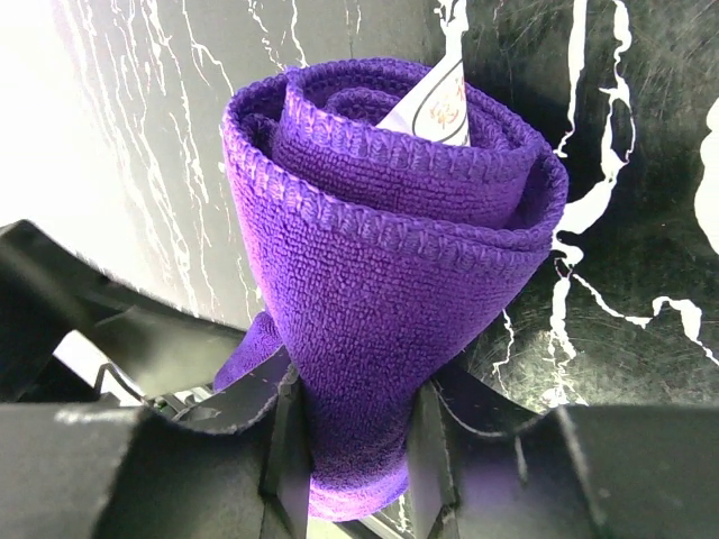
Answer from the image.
The camera sees the spot at <607, 274> at a depth of 11.9 cm.
The depth of the spot at <172, 285> exceeds that of the spot at <674, 136> by 27.3 cm.
The distance separating the spot at <607, 274> and the spot at <674, 136> is roughly 3.8 cm.
From where the picture was taken, the spot at <673, 241> is about 10.6 cm away.
The spot at <137, 246> lies at roughly 40.4 cm from the camera.
Of the spot at <258, 309> and the spot at <123, 179>, nearest the camera position is the spot at <258, 309>.
